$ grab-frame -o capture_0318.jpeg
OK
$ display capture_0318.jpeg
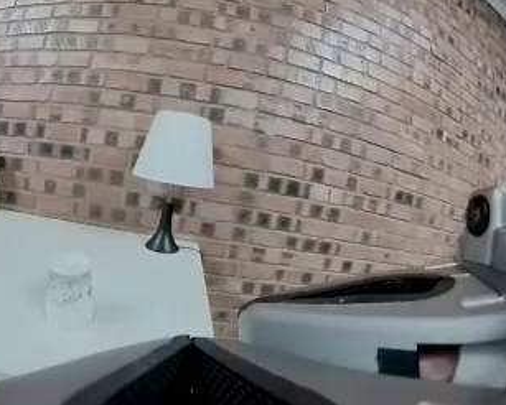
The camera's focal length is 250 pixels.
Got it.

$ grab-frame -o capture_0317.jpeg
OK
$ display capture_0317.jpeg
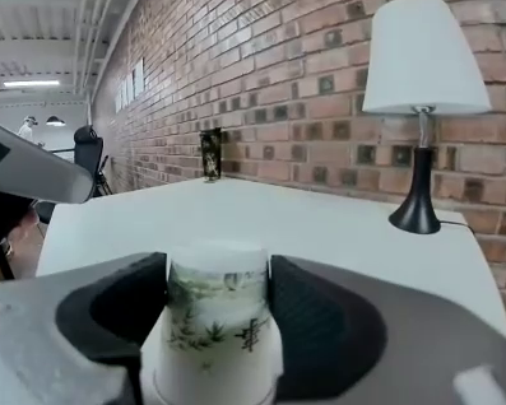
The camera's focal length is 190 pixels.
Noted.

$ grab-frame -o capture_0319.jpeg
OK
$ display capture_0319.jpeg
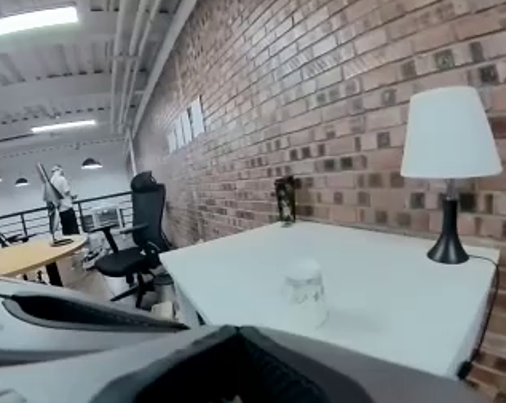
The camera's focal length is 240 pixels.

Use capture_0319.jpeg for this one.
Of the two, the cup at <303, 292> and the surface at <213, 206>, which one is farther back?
Seen from the camera, of the cup at <303, 292> and the surface at <213, 206> the further one is the surface at <213, 206>.
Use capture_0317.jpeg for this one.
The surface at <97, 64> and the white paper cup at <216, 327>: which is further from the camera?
Between the surface at <97, 64> and the white paper cup at <216, 327>, the one lying at greater depth is the surface at <97, 64>.
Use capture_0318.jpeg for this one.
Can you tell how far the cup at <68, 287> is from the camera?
The cup at <68, 287> sits 0.246 m from the camera.
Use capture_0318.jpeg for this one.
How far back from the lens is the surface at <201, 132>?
The depth of the surface at <201, 132> is 0.584 m.
